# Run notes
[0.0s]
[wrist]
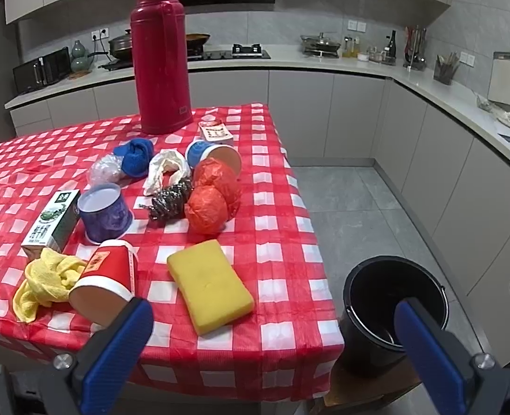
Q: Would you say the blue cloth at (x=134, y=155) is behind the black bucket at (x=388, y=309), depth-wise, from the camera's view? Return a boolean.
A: false
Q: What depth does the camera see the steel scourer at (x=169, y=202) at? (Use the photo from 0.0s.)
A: Close to 15.0 inches.
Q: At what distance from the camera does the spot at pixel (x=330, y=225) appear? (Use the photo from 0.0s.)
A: Looks like 65.7 inches.
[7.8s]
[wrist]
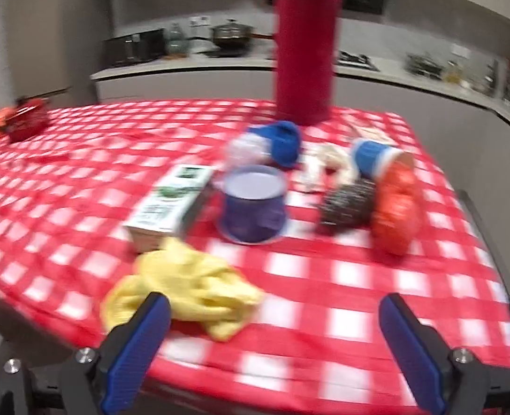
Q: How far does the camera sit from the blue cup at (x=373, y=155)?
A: It's about 13.7 inches away.
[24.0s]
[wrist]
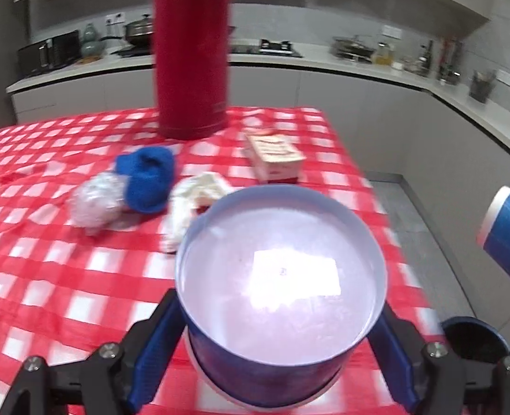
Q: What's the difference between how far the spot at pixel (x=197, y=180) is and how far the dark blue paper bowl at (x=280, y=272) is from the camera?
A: Depth difference is 8.1 inches.
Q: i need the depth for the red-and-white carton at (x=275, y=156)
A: Around 13.7 inches.
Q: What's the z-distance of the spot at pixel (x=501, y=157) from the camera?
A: Depth: 37.5 inches.
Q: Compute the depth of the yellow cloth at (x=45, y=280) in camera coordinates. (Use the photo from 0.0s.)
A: Estimated at 10.2 inches.
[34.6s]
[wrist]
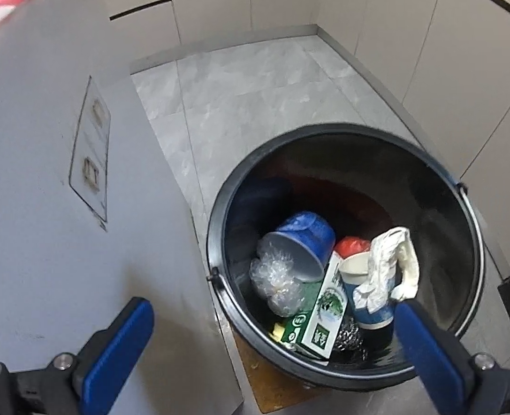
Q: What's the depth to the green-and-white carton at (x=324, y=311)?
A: I'd estimate 12.5 inches.
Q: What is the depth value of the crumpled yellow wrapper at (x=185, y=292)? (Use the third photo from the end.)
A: I'd estimate 8.2 inches.
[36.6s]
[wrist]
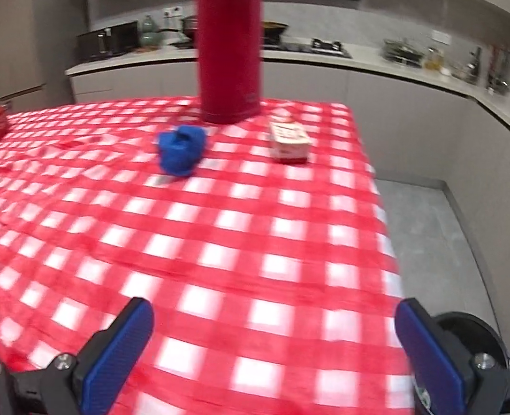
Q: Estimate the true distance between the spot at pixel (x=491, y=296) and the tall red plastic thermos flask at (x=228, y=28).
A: Just about 64.9 inches.
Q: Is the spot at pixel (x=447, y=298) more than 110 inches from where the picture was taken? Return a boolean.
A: false
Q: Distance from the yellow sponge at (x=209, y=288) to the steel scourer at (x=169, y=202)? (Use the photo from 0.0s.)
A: Straight line: 5.9 inches.
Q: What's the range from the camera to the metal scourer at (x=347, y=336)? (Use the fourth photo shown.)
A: The camera is 12.3 inches from the metal scourer at (x=347, y=336).
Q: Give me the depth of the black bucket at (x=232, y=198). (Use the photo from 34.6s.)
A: The camera is 9.4 inches from the black bucket at (x=232, y=198).
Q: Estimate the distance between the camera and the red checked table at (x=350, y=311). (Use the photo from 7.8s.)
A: Roughly 8.8 inches from the viewpoint.
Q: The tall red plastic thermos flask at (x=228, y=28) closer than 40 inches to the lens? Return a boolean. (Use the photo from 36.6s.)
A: true
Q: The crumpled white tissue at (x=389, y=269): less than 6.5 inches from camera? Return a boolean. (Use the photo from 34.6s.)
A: false
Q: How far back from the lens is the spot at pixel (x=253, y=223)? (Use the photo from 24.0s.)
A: 4.1 inches or so.
